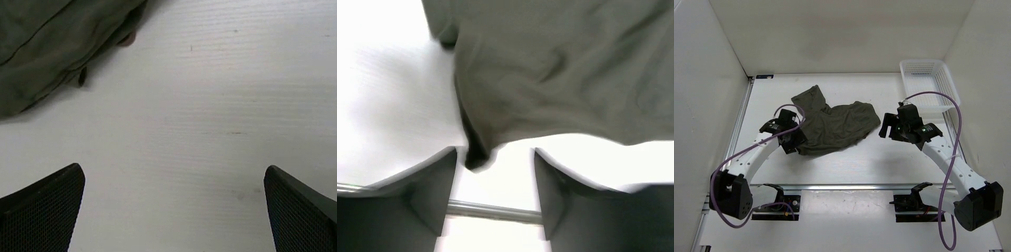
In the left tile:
The side offset from the fingertips to the shorts at [4, 16] works out to 15 cm to the left.
Projected onto the approach axis, the distance from the fingertips to the shorts at [4, 16] comes to 17 cm.
